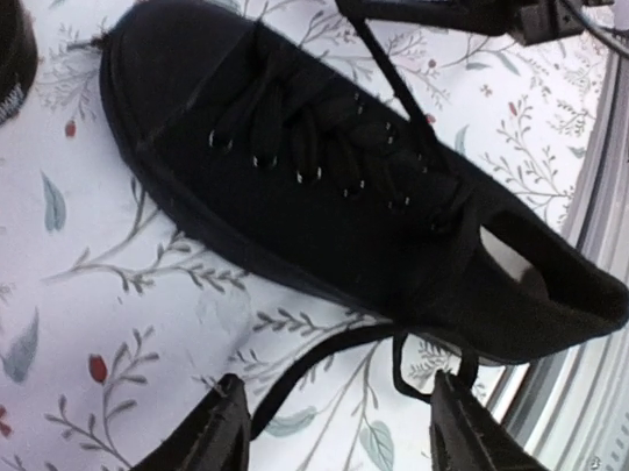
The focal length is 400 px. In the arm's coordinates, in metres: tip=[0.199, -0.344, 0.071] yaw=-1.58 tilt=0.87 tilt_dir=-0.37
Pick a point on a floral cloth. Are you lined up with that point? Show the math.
Floral cloth: at (107, 320)
Where the gripper would land if it went straight down: (280, 370)
Gap right in the image ≈ -0.070 m
Gap up in the image ≈ 0.015 m
Image right, in the arm's axes = (cos(yaw), sin(yaw)) = (cos(-1.58), sin(-1.58)) = (-0.009, -1.000)
Image up, in the arm's axes = (-sin(yaw), cos(yaw)) = (1.000, -0.009)
Move = gap right × image right + gap up × image up = -0.070 × (-0.009, -1.000) + 0.015 × (1.000, -0.009) = (0.016, 0.070) m
Target = tip + move = (0.199, -0.344) + (0.016, 0.070) = (0.215, -0.274) m
Length of the move = √(0.016² + 0.070²) = 0.072 m
Lined up (within 0.02 m)? 0.072 ≥ 0.02, so no
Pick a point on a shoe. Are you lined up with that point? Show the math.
Shoe: at (335, 197)
Where the gripper would land if it went straight down: (280, 370)
Gap right in the image ≈ 0.008 m
Gap up in the image ≈ 0.062 m
Image right, in the arm's axes = (cos(yaw), sin(yaw)) = (cos(-1.58), sin(-1.58)) = (-0.009, -1.000)
Image up, in the arm's axes = (-sin(yaw), cos(yaw)) = (1.000, -0.009)
Move = gap right × image right + gap up × image up = 0.008 × (-0.009, -1.000) + 0.062 × (1.000, -0.009) = (0.062, -0.009) m
Target = tip + move = (0.199, -0.344) + (0.062, -0.009) = (0.261, -0.353) m
Length of the move = √(0.062² + (-0.009)²) = 0.063 m
Lined up (within 0.02 m)? 0.063 ≥ 0.02, so no
